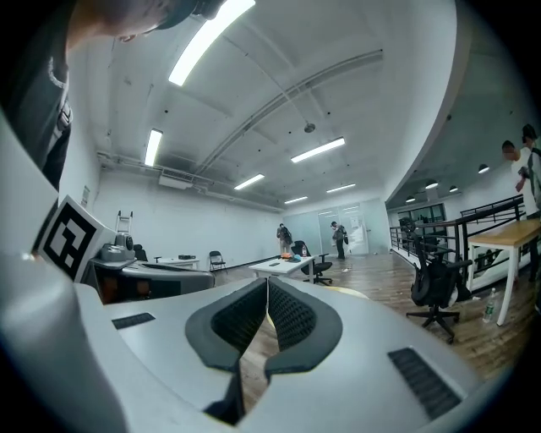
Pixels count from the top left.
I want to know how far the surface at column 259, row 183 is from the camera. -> It's roughly 229.0in from the lens.
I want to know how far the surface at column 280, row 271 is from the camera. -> It's roughly 53.2in from the lens.
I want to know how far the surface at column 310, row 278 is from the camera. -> It's roughly 73.8in from the lens.
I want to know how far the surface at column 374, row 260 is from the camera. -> It's roughly 135.3in from the lens.
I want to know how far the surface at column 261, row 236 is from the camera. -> It's roughly 242.6in from the lens.
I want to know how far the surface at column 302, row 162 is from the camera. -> It's roughly 167.8in from the lens.
